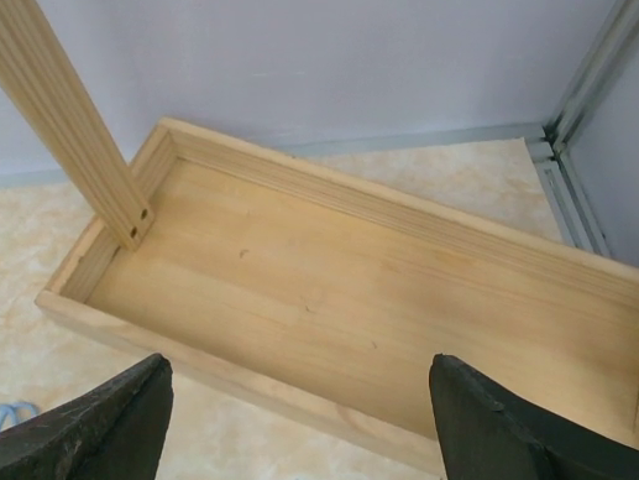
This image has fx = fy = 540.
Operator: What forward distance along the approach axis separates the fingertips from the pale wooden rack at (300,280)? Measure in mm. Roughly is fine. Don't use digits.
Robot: two hundred seventy-two millimetres
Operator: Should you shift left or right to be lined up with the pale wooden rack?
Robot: left
